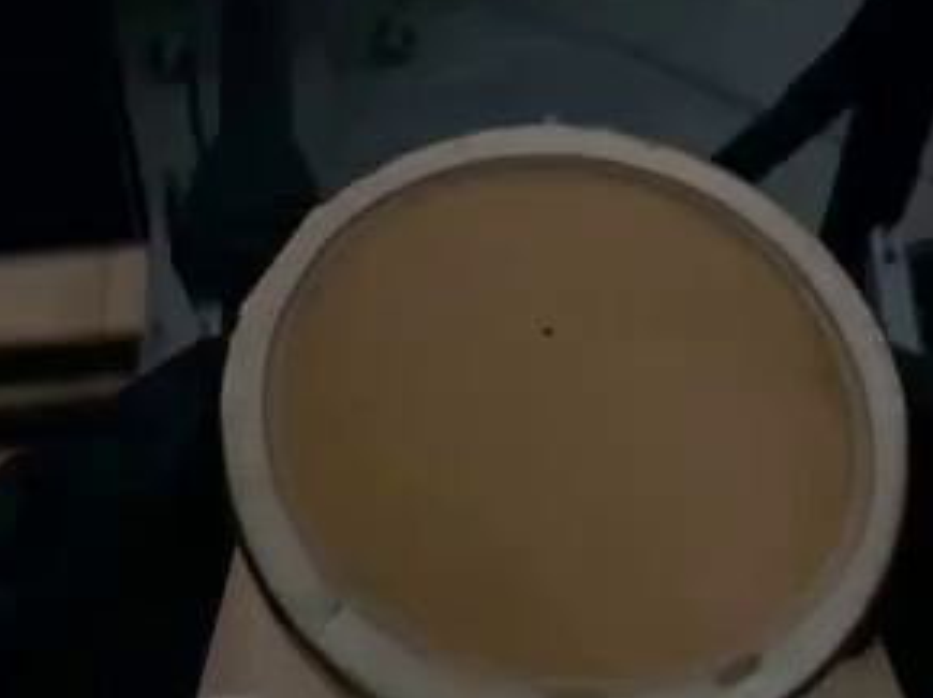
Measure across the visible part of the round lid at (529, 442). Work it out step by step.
Physical size ~ 5.7 cm
Opposite edges: (226, 442), (905, 442)
Apparent size = 905 - 226 = 679 px
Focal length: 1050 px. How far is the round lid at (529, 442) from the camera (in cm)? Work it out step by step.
Depth = focal length * physical size / apparent size = 1050 * 5.7 / 679 = 8.8 cm
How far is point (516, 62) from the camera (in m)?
2.673
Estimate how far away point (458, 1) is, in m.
2.973
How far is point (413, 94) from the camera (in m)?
2.540
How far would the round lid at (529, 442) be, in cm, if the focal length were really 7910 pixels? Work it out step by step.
Depth = focal length * physical size / apparent size = 7910 * 5.7 / 679 = 66.4 cm
